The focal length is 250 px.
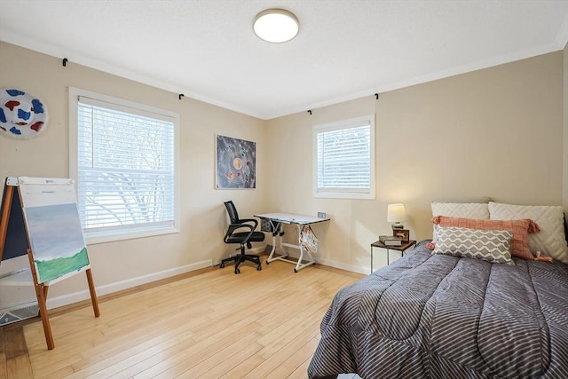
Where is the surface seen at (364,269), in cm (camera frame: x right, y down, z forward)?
(112, 111, 354)

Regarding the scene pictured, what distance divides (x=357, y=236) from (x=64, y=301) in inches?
136

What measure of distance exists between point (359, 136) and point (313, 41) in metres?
1.65

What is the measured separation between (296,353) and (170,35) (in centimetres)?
281

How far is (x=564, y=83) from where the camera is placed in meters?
2.28

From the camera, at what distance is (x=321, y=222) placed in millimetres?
3998

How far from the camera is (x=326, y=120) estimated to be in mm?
3943

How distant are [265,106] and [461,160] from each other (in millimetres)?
2881

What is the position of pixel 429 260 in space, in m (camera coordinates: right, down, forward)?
(1.17, 0.57, 2.04)

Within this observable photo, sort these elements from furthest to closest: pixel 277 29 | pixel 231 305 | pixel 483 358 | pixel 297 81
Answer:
pixel 297 81
pixel 231 305
pixel 277 29
pixel 483 358

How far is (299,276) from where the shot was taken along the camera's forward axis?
345 cm

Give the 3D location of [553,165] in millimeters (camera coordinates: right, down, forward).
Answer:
(2520, -224, 2373)

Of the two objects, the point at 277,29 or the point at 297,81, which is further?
the point at 297,81

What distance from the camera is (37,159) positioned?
2418 millimetres

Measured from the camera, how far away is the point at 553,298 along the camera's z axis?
1.33 meters

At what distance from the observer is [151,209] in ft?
10.6

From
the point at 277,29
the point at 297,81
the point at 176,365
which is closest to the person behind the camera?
the point at 176,365

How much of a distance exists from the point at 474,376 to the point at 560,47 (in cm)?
299

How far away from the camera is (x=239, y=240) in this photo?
368cm

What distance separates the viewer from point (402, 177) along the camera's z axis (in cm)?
324

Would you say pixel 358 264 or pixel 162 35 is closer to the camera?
pixel 162 35

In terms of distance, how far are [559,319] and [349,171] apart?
2.76 metres
